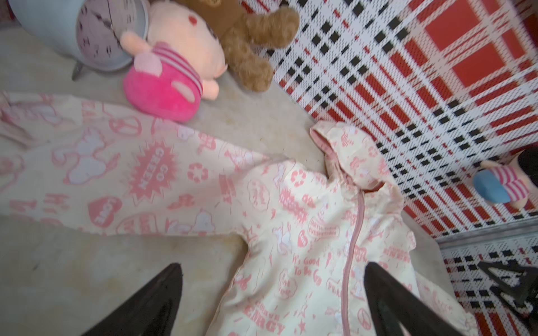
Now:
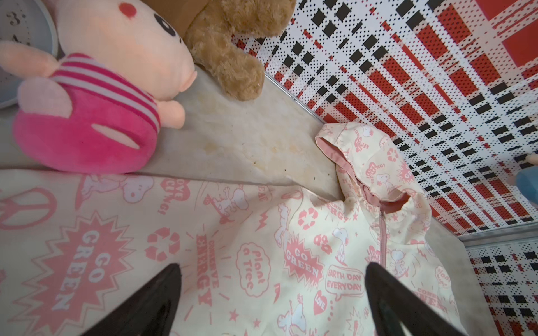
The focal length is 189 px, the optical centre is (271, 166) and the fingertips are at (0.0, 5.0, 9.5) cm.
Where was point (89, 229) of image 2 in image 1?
[159, 147]
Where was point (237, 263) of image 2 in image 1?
[248, 187]
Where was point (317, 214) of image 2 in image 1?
[305, 175]
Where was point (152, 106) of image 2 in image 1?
[200, 81]
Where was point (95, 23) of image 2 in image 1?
[175, 25]
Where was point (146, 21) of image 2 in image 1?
[202, 28]
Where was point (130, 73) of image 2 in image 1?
[190, 58]
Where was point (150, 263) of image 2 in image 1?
[189, 181]
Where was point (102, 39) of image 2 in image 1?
[178, 35]
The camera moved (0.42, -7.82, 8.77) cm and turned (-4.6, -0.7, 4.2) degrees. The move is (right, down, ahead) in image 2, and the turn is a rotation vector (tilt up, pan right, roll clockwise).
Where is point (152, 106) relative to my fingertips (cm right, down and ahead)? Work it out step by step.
In image 1: (200, 81)
Lens distortion: small
Corrected for the turn = (200, 81) rotated by (4.6, 0.7, -4.2) degrees = (193, 68)
Parallax in x = 193 − 152 = 41 px
Pixels from centre = 193 − 271 = -78 px
Depth = (focal length × move right − pixels from centre × move ahead) / parallax = (189 × 0.42 − (-78) × 8.77) / 41 = (79.38 − (-684.06)) / 41 = 763.44 / 41 = 18.6 cm
Right of the camera ≈ -11.8 cm
Down from the camera ≈ -5.5 cm
Offset = (right, down, depth) − fingertips = (-11.8, -5.5, 18.6) − (0.0, 5.0, 9.5) = (-11.8, -10.5, 9.1) cm
Would closing now pinch that exact spot? no
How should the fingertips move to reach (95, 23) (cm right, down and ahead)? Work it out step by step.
In image 1: (175, 25)
Lens distortion: small
Corrected for the turn = (175, 25) rotated by (4.6, 0.7, -4.2) degrees = (161, 9)
Parallax in x = 161 − 95 = 66 px
Pixels from centre = 161 − 271 = -110 px
Depth = (focal length × move right − pixels from centre × move ahead) / parallax = (189 × 0.42 − (-110) × 8.77) / 66 = (79.38 − (-964.7)) / 66 = 1044.08 / 66 = 15.8 cm
Right of the camera ≈ -14.8 cm
Down from the camera ≈ -11.2 cm
Offset = (right, down, depth) − fingertips = (-14.8, -11.2, 15.8) − (0.0, 5.0, 9.5) = (-14.8, -16.2, 6.3) cm
Would closing now pinch that exact spot? no
